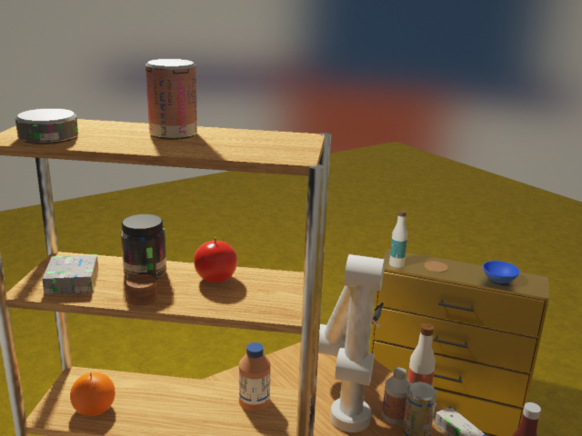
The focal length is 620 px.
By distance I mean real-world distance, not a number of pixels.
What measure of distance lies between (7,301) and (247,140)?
45.5 cm

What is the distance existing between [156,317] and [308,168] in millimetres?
341

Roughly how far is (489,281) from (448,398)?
1.781 ft

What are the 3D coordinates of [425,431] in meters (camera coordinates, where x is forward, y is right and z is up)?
(1.440, 0.310, -0.493)

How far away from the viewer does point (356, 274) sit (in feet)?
4.51

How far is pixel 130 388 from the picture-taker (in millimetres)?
1180

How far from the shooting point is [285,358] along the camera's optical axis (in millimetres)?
1741

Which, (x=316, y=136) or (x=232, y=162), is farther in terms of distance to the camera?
(x=316, y=136)

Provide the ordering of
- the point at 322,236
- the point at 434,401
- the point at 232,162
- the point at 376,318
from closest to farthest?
1. the point at 232,162
2. the point at 322,236
3. the point at 434,401
4. the point at 376,318

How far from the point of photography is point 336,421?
1.47m

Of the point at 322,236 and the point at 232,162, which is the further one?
the point at 322,236

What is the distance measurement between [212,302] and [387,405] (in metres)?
0.69

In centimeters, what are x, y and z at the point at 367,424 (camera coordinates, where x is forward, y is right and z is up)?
(148.2, 18.3, -49.2)

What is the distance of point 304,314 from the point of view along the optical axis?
91.8cm

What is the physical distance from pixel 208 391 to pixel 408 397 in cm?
50.2

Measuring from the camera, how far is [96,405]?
1.07 m

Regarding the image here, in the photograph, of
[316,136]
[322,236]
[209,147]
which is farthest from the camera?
[322,236]

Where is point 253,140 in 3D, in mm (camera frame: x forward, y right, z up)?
(955, -58, 119)

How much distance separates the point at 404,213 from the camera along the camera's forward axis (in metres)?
2.44

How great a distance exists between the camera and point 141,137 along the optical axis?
37.31 inches

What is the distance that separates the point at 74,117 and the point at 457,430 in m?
1.08

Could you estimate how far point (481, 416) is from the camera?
2566mm

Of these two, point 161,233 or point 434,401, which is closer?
point 161,233
